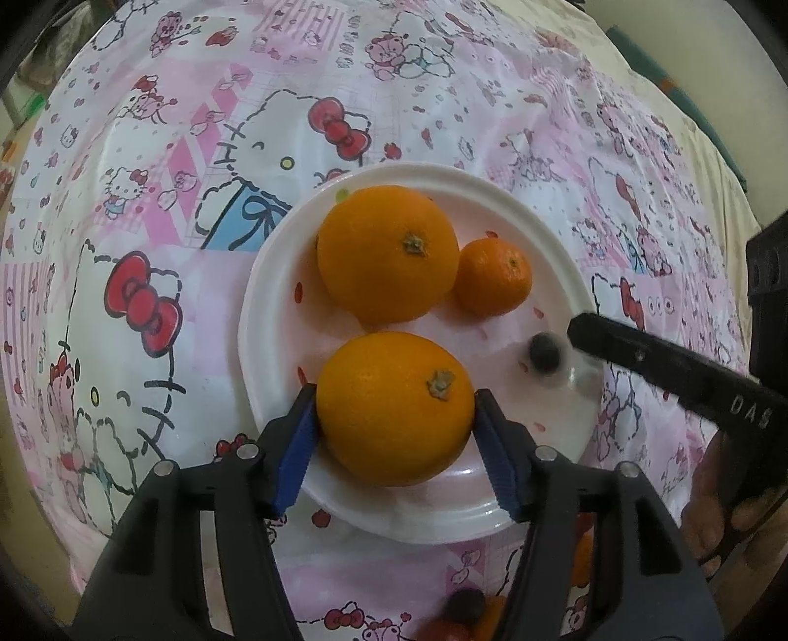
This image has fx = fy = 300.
width of the large orange at (x=394, y=407): 0.05m.
nearest pick (the small mandarin at (x=494, y=276), the white plate at (x=276, y=291)): The white plate.
